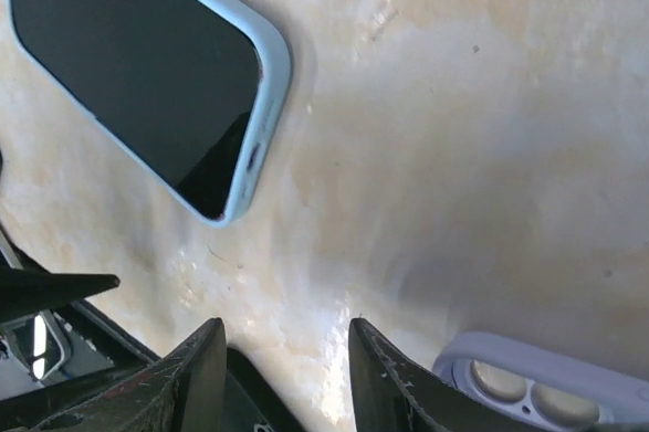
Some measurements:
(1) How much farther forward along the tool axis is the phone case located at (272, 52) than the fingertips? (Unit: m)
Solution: The phone case located at (272, 52) is 0.05 m ahead.
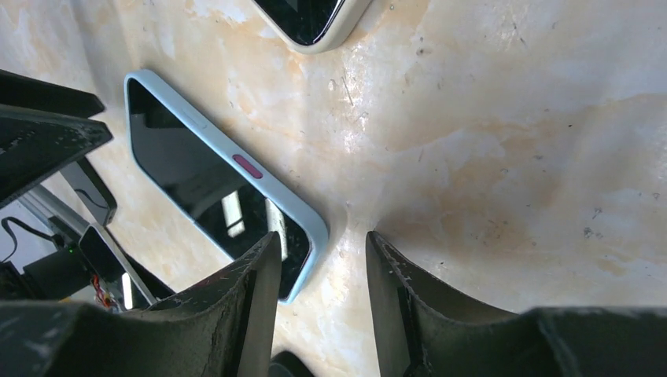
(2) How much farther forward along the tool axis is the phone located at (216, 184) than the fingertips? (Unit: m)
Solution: The phone located at (216, 184) is 0.04 m ahead.
